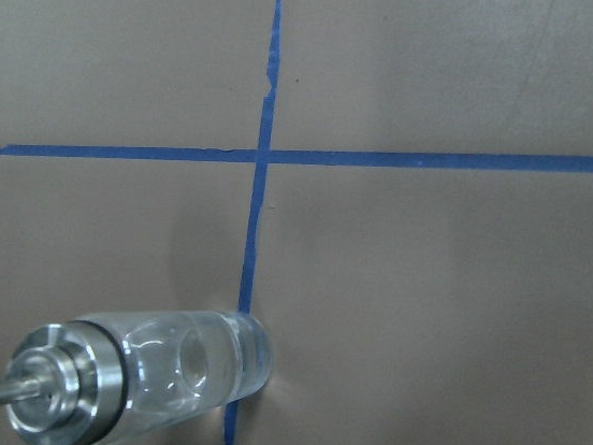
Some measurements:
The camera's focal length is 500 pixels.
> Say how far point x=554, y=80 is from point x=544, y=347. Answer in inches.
About 6.4 inches, straight-line.
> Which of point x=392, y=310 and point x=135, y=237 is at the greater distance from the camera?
My answer is point x=135, y=237.
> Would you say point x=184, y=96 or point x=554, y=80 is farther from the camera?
Point x=184, y=96, by depth.
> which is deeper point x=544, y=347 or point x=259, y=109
Looks like point x=259, y=109.
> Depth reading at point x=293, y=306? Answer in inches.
It's roughly 13.6 inches from the lens.
